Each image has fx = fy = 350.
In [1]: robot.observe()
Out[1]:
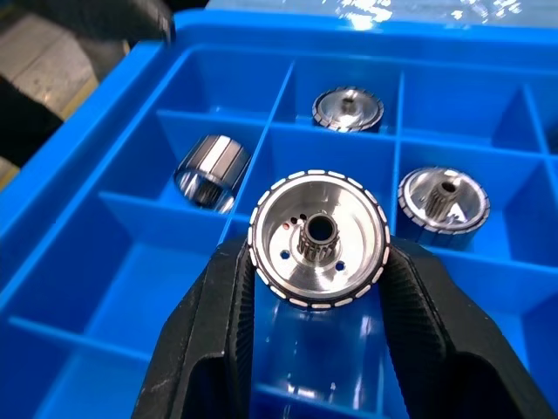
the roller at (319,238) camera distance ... 9.5 cm
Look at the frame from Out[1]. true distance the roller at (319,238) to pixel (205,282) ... 3.5 cm
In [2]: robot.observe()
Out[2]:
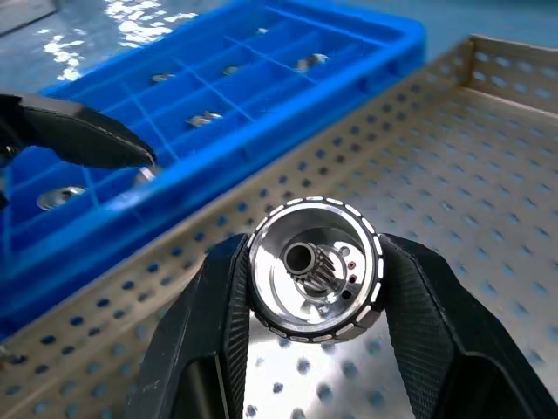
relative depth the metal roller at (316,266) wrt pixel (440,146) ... -14.7 cm
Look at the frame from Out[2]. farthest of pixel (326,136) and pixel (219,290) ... pixel (326,136)
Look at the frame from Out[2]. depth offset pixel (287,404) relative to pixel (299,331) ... 6.9 cm
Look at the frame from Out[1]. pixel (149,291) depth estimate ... 14.2 cm
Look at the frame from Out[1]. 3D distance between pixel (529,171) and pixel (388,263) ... 9.4 cm
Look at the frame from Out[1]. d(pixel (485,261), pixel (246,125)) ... 10.9 cm
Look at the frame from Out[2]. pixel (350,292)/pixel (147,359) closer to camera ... pixel (147,359)
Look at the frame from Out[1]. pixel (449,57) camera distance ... 15.8 cm
